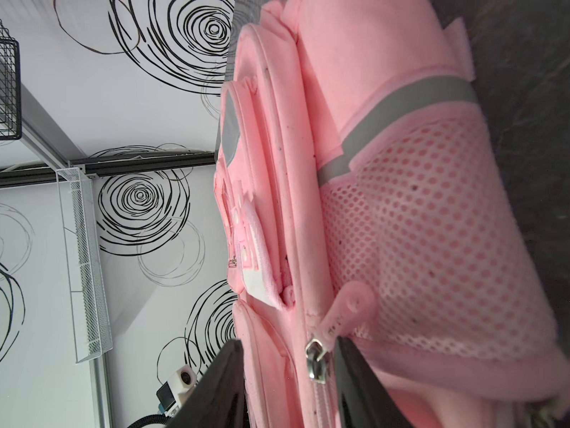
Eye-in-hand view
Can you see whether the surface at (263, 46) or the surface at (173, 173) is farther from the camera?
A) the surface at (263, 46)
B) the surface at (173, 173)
B)

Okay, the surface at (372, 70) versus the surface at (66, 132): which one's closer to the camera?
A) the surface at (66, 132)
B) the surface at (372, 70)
B)

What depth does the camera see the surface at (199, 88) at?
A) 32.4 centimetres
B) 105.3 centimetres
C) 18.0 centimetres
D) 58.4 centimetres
D)

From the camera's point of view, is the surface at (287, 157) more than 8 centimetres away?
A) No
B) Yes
B)

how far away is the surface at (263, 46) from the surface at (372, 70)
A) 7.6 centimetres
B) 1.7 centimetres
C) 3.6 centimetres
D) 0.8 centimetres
A)

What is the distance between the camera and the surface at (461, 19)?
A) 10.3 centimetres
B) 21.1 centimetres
A)

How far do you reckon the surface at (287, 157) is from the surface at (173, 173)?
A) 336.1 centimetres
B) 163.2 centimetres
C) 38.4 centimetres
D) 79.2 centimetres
D)

